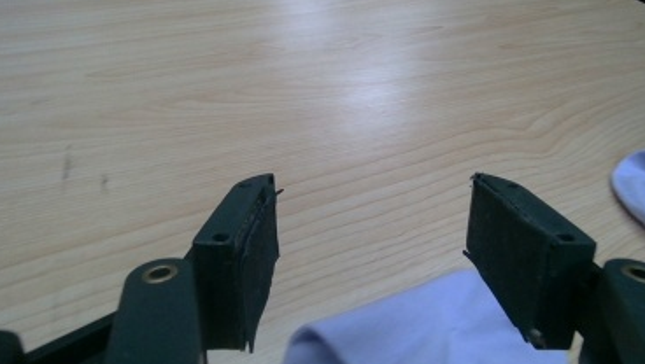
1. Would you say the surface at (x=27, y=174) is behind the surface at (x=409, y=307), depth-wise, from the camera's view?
yes
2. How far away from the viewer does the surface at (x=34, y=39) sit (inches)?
12.7 inches
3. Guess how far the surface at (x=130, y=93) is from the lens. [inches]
11.1 inches
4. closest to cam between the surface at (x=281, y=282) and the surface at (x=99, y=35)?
the surface at (x=281, y=282)
